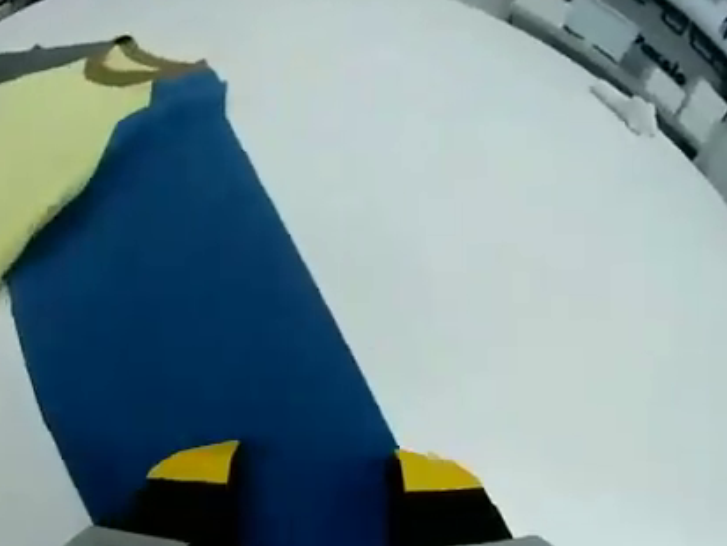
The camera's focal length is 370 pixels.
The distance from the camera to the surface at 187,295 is 5.5 inches.
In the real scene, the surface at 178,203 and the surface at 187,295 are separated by 2.1 inches, point to point.
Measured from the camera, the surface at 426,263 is 7.3 inches away.
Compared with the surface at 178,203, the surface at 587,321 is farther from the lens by 1.3 inches.
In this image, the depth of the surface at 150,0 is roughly 14.1 inches.
